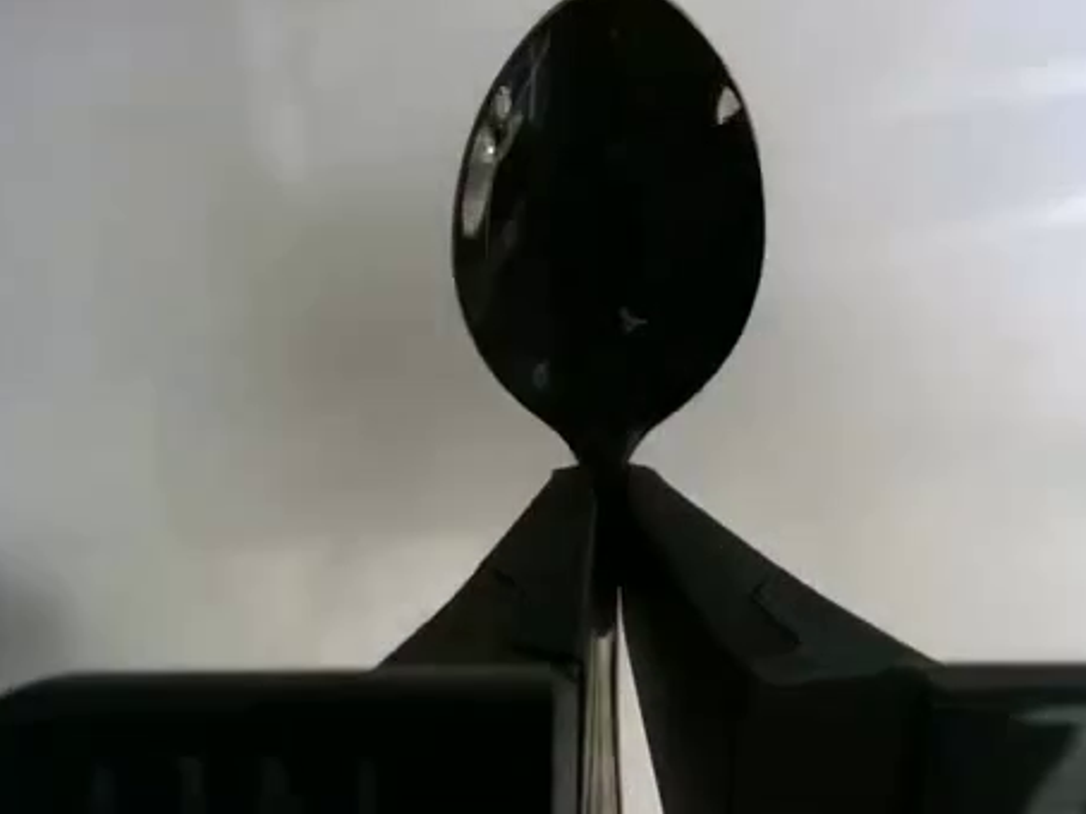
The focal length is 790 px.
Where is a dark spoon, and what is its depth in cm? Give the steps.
Position in the image: (611, 178)
Endpoints: (479, 346), (736, 89)
Apparent span = sqrt((736 - 479)^2 + (346 - 89)^2) = 363 px
True span ≈ 4.5 cm
Depth = focal length * true span / apparent span = 790 * 4.5 / 363 = 9.8 cm
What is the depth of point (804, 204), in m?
0.14
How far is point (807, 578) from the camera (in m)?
0.15
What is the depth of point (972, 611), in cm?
15.0
